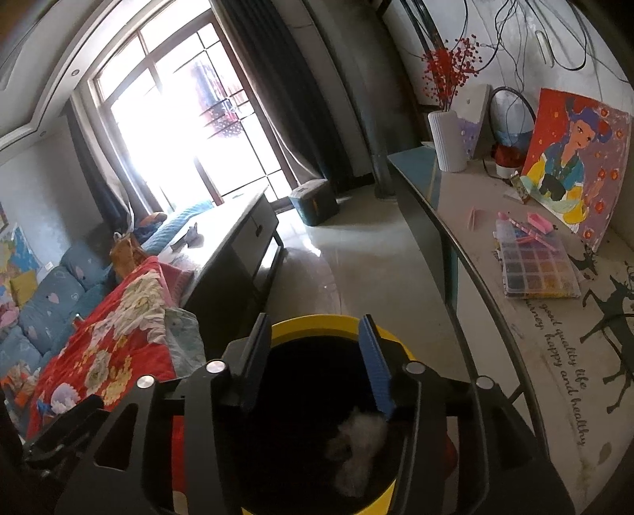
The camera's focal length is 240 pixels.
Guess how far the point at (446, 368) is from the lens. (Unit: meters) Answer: Maybe 0.61 m.
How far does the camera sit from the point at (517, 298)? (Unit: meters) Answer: Its depth is about 0.27 m.
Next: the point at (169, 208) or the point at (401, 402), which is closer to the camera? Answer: Should be the point at (401, 402).
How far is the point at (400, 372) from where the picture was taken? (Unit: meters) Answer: I'd estimate 0.07 m.
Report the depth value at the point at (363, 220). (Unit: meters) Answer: Estimated at 1.51 m.
